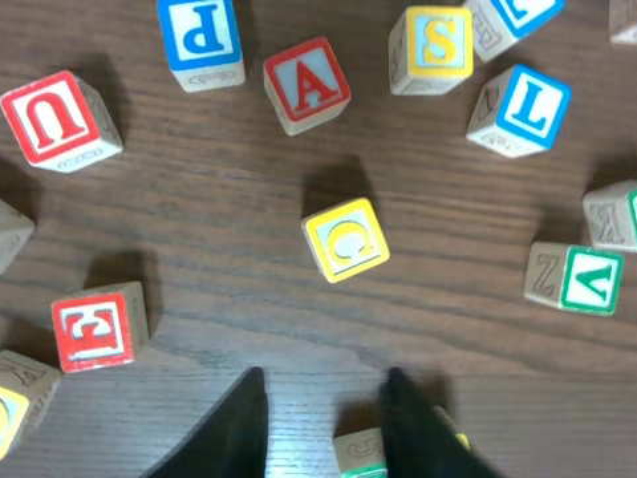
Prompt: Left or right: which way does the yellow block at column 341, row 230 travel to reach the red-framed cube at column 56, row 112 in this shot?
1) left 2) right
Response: 1) left

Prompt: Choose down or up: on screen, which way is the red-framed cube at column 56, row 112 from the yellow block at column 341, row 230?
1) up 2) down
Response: 1) up

